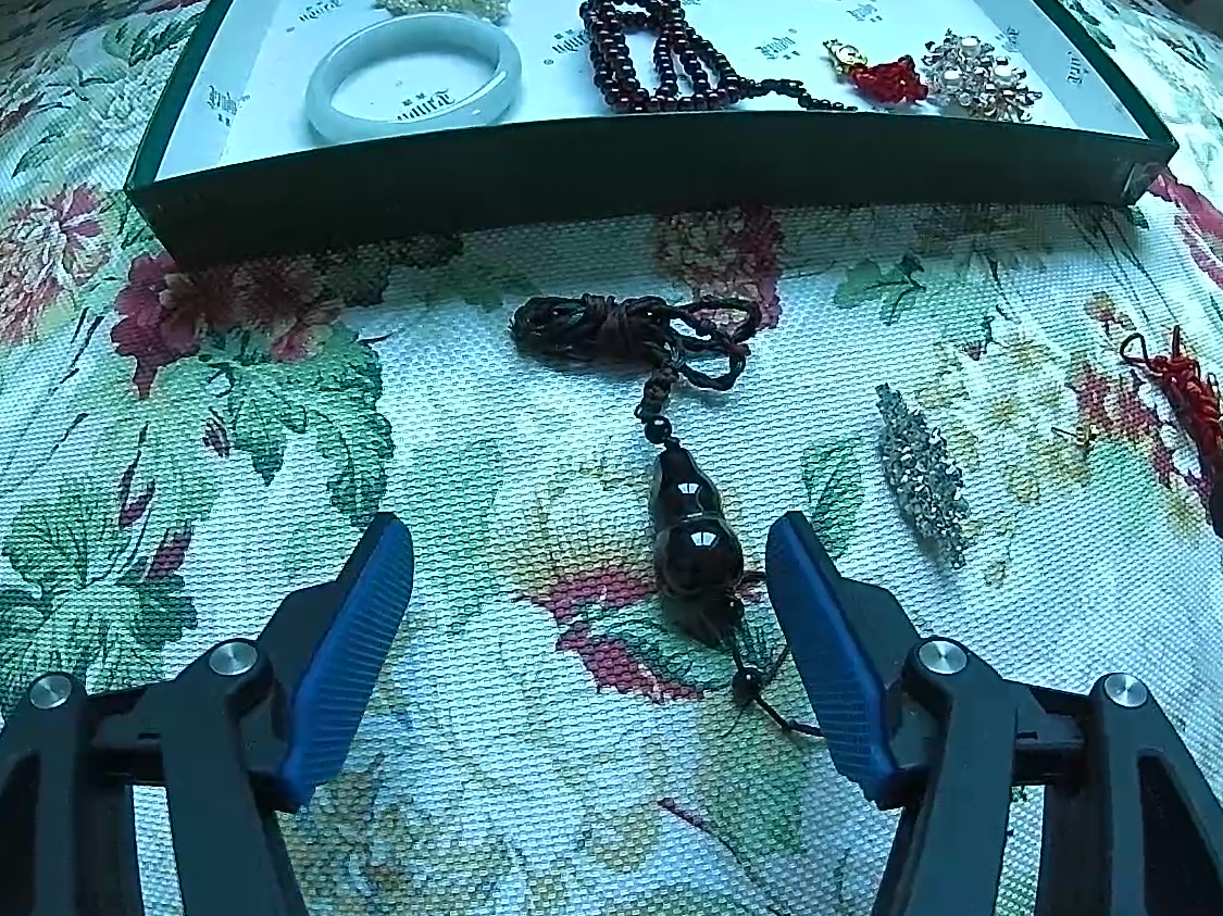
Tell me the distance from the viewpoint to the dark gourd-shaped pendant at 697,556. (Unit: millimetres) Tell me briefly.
About 116 mm from the camera.
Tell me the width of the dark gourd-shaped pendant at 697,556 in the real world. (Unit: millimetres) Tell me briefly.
roughly 15 mm
